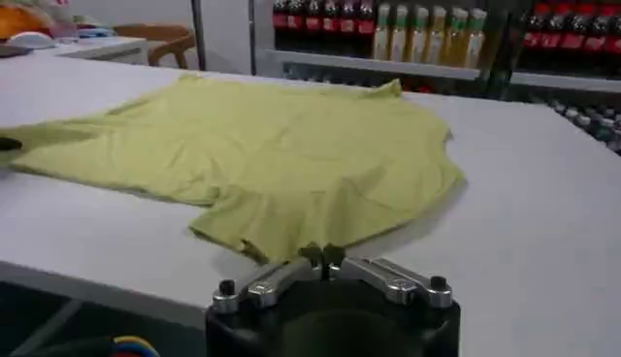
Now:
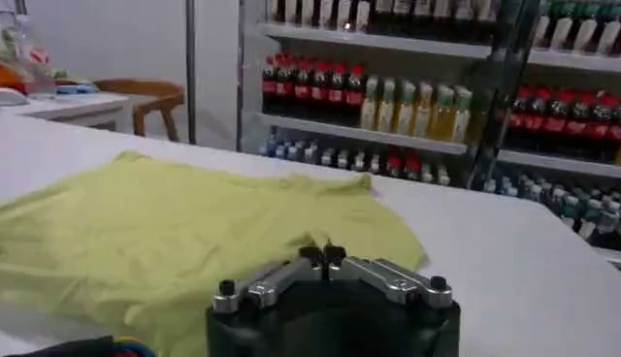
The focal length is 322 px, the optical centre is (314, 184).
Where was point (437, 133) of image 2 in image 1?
[450, 59]
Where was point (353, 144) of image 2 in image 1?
[366, 76]
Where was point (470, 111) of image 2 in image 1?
[484, 33]
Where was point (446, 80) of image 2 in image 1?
[459, 3]
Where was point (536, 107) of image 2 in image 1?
[553, 24]
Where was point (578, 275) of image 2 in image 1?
[571, 154]
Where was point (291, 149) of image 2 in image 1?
hidden
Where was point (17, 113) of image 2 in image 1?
[56, 55]
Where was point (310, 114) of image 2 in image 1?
[323, 48]
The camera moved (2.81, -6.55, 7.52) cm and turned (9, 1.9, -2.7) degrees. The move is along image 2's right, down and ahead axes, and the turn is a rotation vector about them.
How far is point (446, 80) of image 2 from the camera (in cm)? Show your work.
Match in image 1: (459, 3)
Lens distortion: small
Corrected for the turn = (459, 3) rotated by (-9, -1.9, 2.7) degrees = (443, 73)
Disparity in y = 73 - 80 = -7 px, too small to triangulate
Depth ≈ 151.2 cm
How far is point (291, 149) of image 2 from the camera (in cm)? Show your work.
Match in image 1: hidden, so can't triangulate
Depth ≈ 141.7 cm
